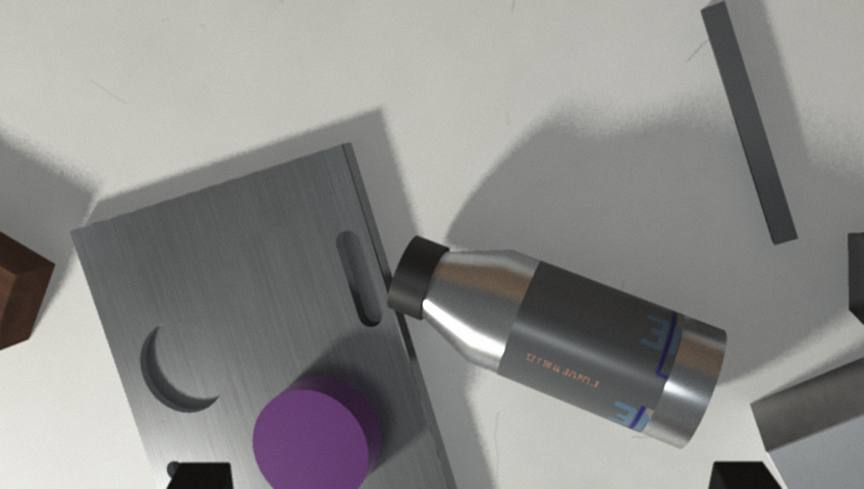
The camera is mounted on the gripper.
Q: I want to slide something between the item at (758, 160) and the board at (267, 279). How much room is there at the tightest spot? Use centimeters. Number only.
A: 14
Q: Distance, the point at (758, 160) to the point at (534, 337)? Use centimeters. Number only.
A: 10
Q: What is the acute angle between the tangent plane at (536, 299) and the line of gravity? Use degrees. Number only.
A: 52
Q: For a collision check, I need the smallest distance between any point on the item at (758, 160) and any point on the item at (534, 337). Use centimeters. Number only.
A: 4
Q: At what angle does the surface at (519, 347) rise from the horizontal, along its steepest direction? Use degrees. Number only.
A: 9
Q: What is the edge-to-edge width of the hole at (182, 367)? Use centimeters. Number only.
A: 4
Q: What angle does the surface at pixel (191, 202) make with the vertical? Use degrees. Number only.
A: 90
